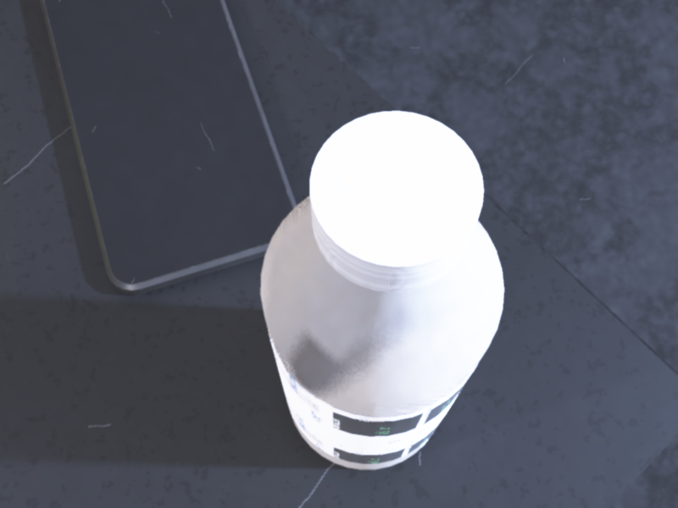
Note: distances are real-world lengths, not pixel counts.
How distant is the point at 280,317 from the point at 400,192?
49 millimetres

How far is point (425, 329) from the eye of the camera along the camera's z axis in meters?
0.159

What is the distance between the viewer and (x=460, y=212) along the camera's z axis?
137mm

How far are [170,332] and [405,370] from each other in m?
0.148

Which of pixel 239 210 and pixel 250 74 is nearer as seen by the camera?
pixel 239 210

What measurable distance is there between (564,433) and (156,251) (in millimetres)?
160

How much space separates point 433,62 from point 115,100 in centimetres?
82.4

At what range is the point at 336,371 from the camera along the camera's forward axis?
0.556 ft

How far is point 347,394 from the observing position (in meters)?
0.173

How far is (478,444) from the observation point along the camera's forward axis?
279 mm

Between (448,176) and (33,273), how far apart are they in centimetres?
21.2

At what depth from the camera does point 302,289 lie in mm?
164

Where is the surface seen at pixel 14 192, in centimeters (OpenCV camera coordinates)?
(-12.7, -2.4, 31.5)

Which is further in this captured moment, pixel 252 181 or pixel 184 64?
pixel 184 64

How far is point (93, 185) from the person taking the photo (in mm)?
307

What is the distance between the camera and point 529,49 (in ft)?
3.608

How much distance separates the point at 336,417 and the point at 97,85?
0.192 meters

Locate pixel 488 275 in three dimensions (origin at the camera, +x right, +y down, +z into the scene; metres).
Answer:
(0.032, 0.005, 0.172)

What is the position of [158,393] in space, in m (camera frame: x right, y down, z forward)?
(-0.064, 0.049, 0.285)

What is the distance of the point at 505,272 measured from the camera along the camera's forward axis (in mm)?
303
